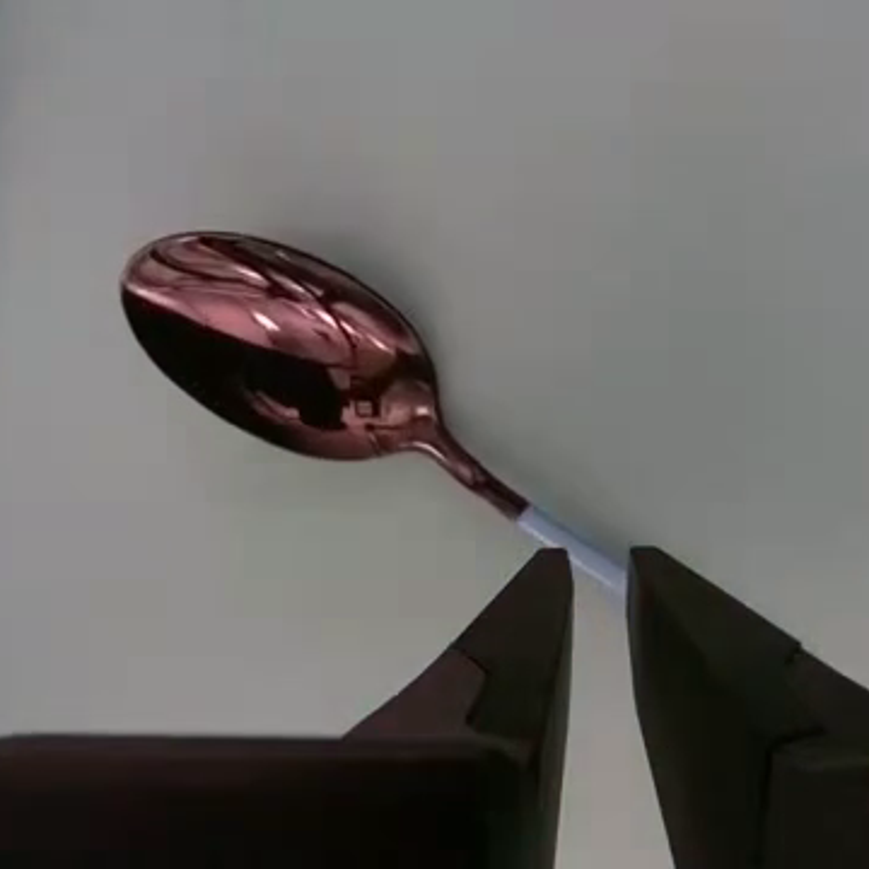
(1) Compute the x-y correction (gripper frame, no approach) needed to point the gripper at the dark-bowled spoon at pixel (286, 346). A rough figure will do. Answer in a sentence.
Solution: The alignment correction needed for the dark-bowled spoon at pixel (286, 346) in the gripper's own frame is 5 centimetres left and 2 centimetres up.
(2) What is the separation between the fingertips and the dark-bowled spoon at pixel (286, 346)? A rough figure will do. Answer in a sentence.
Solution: Measured at the fingertips, my distance to the dark-bowled spoon at pixel (286, 346) is 8 centimetres.
